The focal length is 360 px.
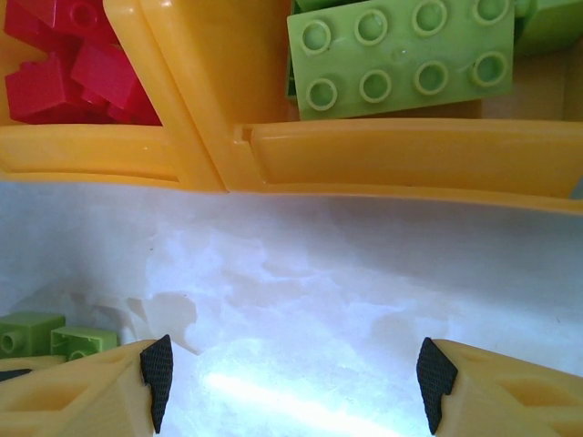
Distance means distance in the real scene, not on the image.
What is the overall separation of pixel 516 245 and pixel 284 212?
8.8cm

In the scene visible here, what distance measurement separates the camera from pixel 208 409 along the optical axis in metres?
0.165

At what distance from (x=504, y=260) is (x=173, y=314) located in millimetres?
143

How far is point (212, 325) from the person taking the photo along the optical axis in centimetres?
16.4

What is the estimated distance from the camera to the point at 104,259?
18.2cm

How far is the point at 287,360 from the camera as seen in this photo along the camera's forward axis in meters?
0.154

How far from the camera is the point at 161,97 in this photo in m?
0.097

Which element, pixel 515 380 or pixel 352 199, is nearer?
pixel 515 380

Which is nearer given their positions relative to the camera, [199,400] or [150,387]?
[150,387]

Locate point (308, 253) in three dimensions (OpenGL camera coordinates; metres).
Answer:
(0.007, -0.013, -0.150)

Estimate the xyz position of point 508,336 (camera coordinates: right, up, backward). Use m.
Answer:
(0.079, -0.041, -0.129)

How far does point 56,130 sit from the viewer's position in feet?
0.430

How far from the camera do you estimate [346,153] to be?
0.336 feet

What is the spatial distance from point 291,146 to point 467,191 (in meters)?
0.052

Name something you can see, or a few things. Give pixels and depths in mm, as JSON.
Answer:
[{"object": "table", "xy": [364, 291], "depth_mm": 144}, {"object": "long brick", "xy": [401, 55], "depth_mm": 104}]

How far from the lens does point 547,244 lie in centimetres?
12.5

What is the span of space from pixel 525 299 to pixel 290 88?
115mm
